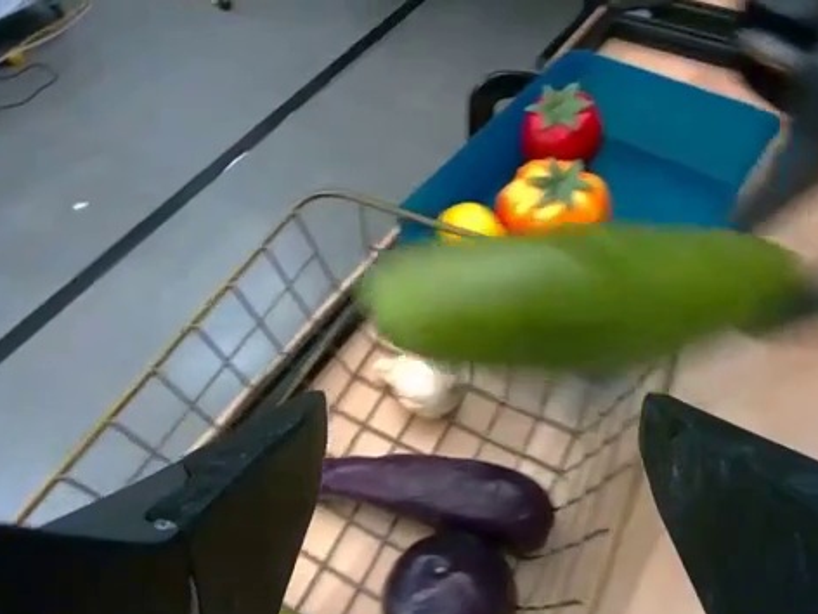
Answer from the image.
Does the white garlic at (413, 382) lie closer than 52 centimeters to the tips of the claw? (yes/no) -> yes
Estimate the sideways and vertical offset of the red tomato at (558, 122) from the gripper's line of sight. I need it in centimeters. A rough figure will do. Reply in plain English. -> 9 centimeters right and 5 centimeters up.
How far does the orange tomato at (555, 193) sit to either side of the jaws (centimeters)? A rough figure will do. Reply in plain English. -> About 7 centimeters right, I think.
How far in front of the tool tip does the red tomato at (558, 122) sit along the tool axis, ignoring sideways offset (centimeters)? A rough figure will do. Reply in plain English. -> Looks like 38 centimeters.
If the hand keeps moving straight where it points, how far until the fingertips are level with the orange tomato at (555, 193) (centimeters)? A rough figure will do. Reply in plain English. -> The orange tomato at (555, 193) is 31 centimeters ahead.
